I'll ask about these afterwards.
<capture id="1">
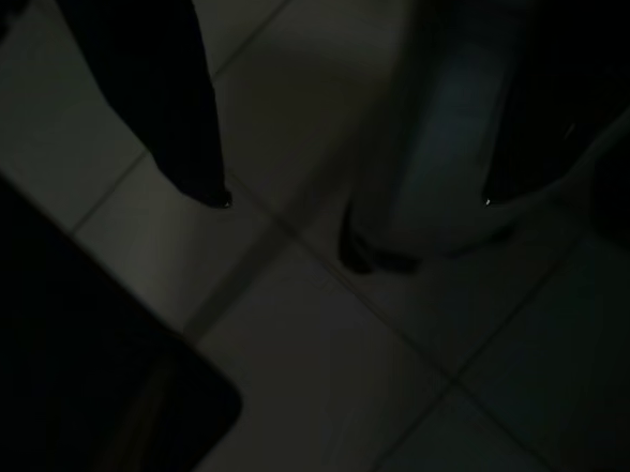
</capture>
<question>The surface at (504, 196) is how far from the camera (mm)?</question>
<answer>100</answer>
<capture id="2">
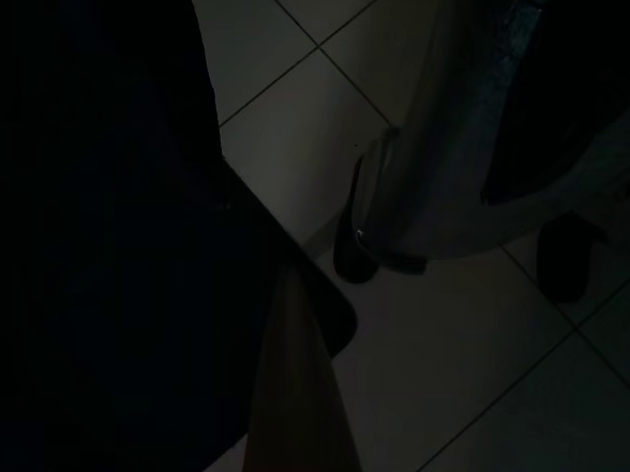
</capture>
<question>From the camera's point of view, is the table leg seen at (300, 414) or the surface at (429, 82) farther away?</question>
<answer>surface at (429, 82)</answer>
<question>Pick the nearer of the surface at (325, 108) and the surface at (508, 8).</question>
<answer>surface at (508, 8)</answer>
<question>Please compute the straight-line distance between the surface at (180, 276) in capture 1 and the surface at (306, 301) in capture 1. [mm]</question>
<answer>192</answer>
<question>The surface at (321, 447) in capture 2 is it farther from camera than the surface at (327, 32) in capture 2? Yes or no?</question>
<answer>no</answer>
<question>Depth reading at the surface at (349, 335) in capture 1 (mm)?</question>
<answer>622</answer>
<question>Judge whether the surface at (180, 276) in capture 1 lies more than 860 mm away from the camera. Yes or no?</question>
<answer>no</answer>
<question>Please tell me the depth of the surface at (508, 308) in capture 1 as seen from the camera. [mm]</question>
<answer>612</answer>
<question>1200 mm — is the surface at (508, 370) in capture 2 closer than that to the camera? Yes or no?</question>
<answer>yes</answer>
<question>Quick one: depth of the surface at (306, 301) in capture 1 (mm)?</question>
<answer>627</answer>
